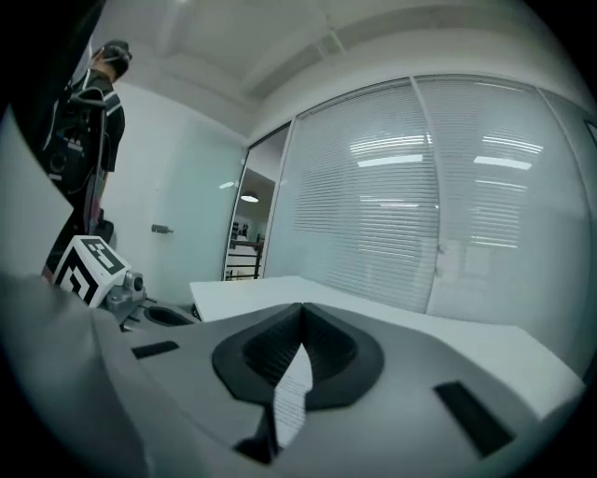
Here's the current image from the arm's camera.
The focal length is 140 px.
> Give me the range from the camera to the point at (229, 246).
165.1 cm
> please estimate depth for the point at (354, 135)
78.0 cm
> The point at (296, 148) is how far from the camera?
112.2 cm
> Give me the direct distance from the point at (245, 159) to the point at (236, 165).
18.6 cm
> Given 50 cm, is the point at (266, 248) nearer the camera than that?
no
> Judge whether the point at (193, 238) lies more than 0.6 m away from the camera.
yes
